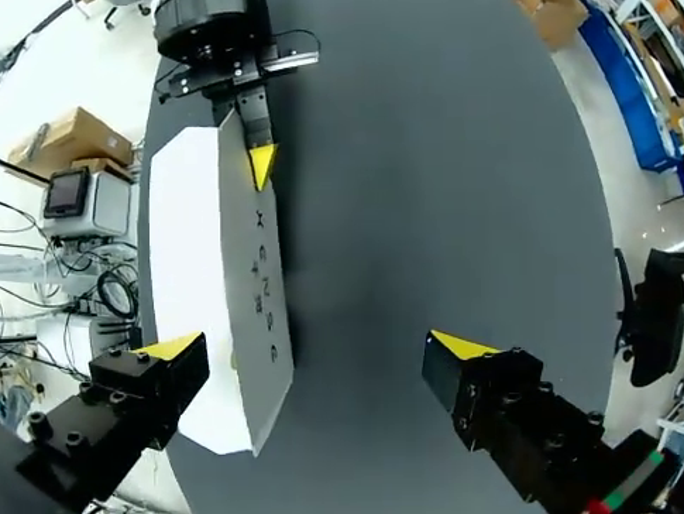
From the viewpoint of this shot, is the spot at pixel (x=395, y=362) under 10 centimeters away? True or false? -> False
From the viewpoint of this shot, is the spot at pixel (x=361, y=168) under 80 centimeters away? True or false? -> True
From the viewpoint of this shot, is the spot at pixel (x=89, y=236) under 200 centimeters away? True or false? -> True
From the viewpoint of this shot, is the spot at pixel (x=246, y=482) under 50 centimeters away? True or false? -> True
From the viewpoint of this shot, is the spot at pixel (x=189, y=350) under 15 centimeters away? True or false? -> True
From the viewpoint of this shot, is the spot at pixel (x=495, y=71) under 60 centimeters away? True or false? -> True
